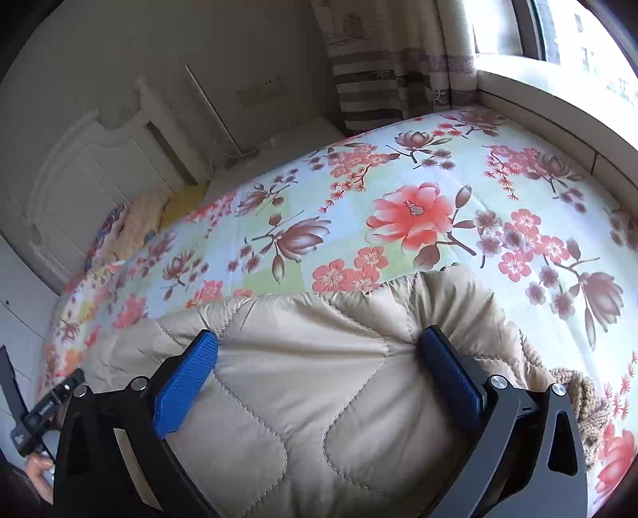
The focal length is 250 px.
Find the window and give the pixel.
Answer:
[558, 36]

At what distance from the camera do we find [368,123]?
62.5cm

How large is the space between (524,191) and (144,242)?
0.994 meters

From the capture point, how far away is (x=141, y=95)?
585mm

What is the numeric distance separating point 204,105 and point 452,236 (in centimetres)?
99.1

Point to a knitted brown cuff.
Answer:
[586, 403]

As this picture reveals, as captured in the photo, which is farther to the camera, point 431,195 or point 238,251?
point 238,251

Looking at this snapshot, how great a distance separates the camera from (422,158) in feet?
0.772

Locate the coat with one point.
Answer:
(319, 378)

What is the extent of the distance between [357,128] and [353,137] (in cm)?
41.2

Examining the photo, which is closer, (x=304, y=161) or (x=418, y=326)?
(x=418, y=326)

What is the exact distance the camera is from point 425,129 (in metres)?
0.272

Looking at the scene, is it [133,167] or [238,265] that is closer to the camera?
[238,265]

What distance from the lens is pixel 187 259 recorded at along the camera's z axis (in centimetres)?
28.0

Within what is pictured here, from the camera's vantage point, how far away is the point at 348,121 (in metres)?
0.661

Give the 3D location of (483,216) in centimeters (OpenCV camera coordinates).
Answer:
(13.0, -3.7, 16.4)

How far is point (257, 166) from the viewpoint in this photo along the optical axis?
0.750 m

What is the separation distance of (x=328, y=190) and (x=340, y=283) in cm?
12.0

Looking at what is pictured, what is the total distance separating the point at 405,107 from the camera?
469 millimetres

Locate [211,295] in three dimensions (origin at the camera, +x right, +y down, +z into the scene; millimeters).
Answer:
(-106, 31, 222)
